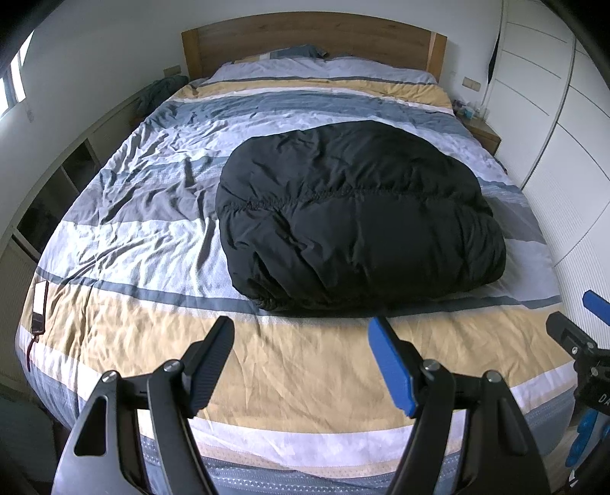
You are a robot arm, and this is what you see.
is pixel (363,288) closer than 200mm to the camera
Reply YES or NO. NO.
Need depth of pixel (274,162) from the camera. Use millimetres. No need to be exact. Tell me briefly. Roughly 357mm.
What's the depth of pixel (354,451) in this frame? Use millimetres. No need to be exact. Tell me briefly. About 228mm from the camera.
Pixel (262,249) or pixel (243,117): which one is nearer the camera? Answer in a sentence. The closer one is pixel (262,249).
